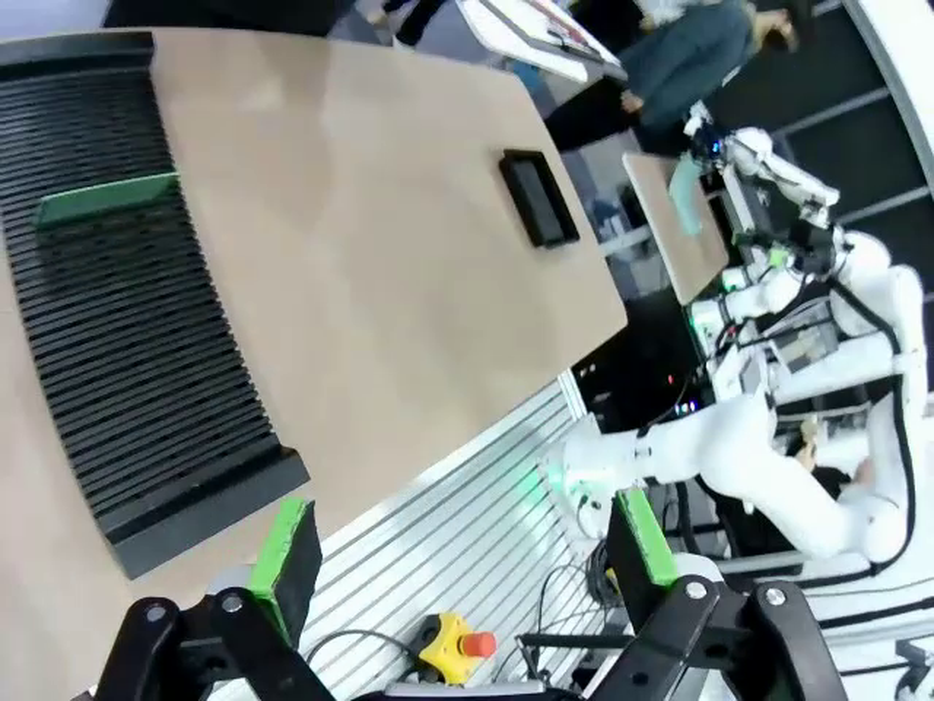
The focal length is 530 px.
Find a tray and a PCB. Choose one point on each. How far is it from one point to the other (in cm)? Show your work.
Tray: at (539, 197), depth: about 92.9 cm
PCB: at (107, 199), depth: about 34.5 cm
Difference in the image plane: about 45.3 cm
Depth difference = 92.9 - 34.5 = 58.4 cm
Distance = sqrt(difference in the image plane^2 + depth difference^2) = sqrt(45.3^2 + 58.4^2) = 73.9 cm
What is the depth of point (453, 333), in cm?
68.2
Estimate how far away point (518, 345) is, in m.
0.780
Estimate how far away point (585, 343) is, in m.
0.929
